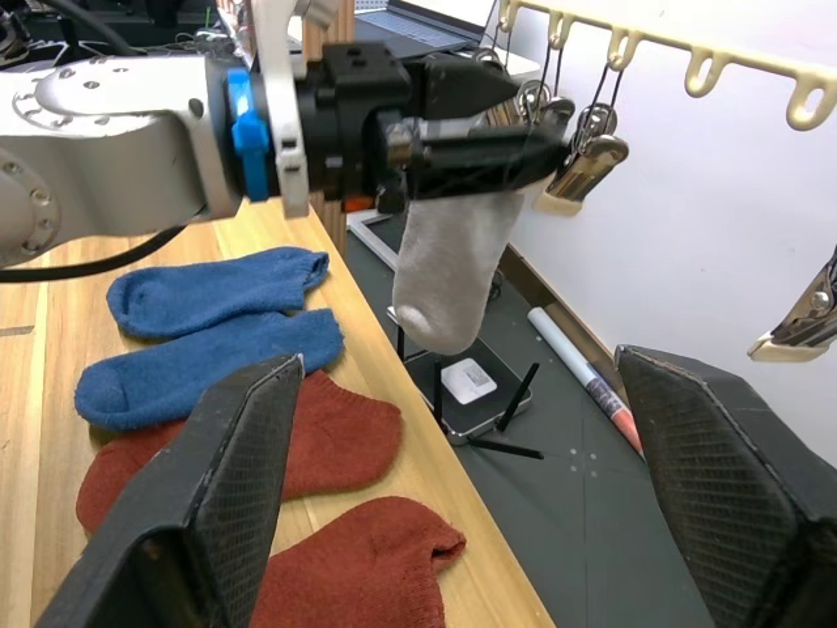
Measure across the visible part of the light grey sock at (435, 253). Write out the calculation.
True size: about 5.4 cm
Edge pixels: (402, 240), (492, 275)
Size in pixels = sqrt((492 - 402)^2 + (275 - 240)^2) = 97 px
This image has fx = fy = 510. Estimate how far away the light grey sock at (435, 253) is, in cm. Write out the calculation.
Distance = focal length * true size / size in pixels = 510 * 5.4 / 97 = 28.4 cm
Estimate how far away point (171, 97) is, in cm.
17.4
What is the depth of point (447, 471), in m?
0.330
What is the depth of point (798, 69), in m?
0.147
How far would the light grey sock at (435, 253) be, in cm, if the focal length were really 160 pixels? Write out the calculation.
Distance = focal length * true size / size in pixels = 160 * 5.4 / 97 = 8.9 cm
